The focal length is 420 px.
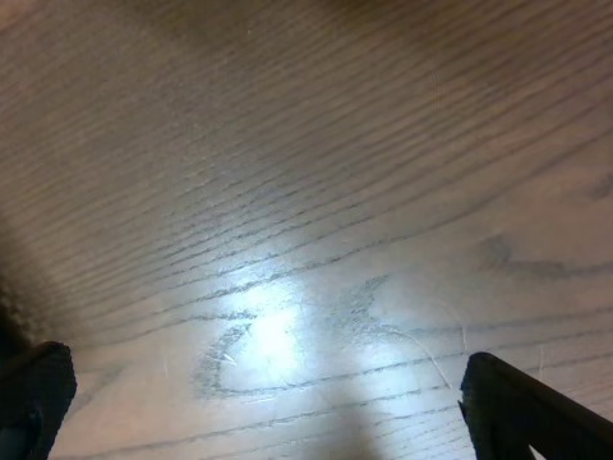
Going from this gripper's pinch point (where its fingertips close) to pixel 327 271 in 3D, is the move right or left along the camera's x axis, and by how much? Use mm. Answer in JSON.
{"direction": "right", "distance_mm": 20}

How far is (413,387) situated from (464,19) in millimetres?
186

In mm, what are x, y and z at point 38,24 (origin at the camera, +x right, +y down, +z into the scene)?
(-121, -93, 174)

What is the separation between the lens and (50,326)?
0.747 feet

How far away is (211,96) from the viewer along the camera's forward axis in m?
0.186

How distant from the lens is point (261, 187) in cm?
20.0

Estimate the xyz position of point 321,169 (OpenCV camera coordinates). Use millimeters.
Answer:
(6, -29, 197)

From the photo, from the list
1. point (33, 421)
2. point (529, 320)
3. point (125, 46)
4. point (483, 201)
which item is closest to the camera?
point (33, 421)

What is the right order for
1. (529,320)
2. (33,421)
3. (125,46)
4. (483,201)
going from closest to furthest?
(33,421), (125,46), (483,201), (529,320)

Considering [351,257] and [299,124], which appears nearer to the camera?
[299,124]

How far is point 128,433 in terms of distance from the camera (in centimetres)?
25.4

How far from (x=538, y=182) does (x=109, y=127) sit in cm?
20.1

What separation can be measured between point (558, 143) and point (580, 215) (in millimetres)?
37

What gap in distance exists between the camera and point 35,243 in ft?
0.690

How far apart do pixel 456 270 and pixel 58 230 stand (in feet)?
0.679

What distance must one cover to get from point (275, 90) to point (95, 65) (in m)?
0.084

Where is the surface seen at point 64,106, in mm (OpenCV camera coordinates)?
(-116, -59, 186)

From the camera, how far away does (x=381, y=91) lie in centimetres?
18.5

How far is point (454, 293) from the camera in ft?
0.717

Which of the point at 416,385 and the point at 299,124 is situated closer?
the point at 299,124

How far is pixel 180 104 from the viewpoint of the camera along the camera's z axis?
18.7 cm

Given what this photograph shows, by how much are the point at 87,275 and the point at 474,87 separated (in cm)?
21.3

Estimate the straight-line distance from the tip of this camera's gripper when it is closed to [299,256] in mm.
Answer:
120

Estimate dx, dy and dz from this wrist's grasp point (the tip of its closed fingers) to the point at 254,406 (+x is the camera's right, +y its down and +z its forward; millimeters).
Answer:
(-21, 71, 150)

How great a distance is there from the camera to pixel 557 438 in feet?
0.232

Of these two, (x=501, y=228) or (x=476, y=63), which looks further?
(x=501, y=228)

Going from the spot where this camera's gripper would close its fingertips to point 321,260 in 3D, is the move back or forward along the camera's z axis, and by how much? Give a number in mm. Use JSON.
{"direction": "forward", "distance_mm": 118}
